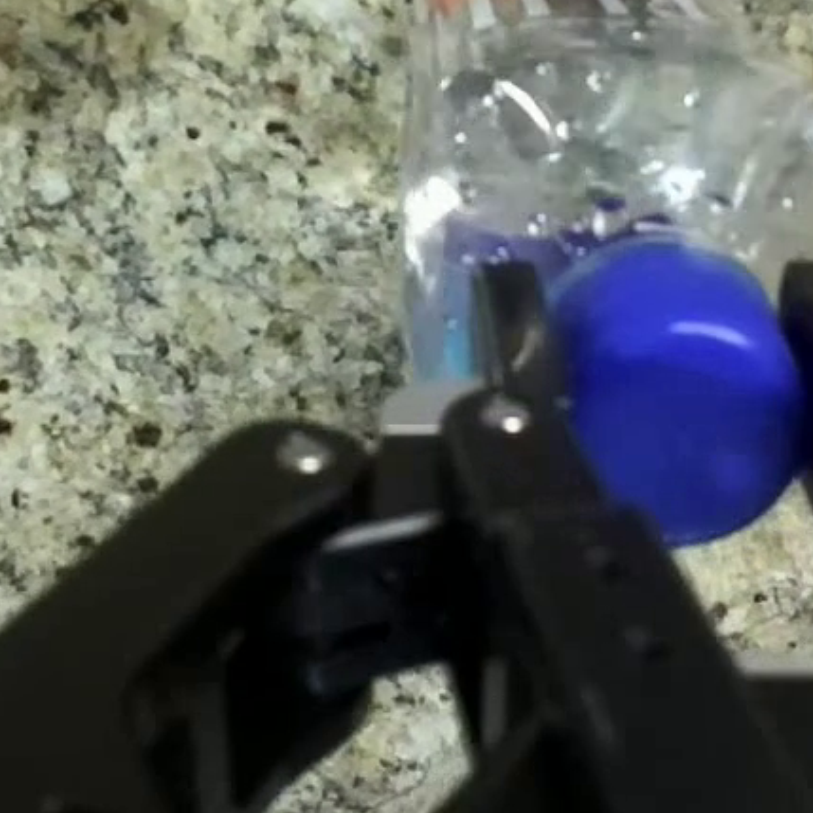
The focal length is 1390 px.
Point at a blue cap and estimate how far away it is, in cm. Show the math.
Pixel: (662, 315)
Edges: (632, 241), (729, 532)
Apparent span = √((729 − 632)² + (532 − 241)²) = 307 px
True span ≈ 3.4 cm
Depth = focal length × true span / apparent span = 1390 × 3.4 / 307 = 15.4 cm
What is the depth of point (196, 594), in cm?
10.3
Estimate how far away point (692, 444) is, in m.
0.151
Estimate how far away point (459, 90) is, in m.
0.197
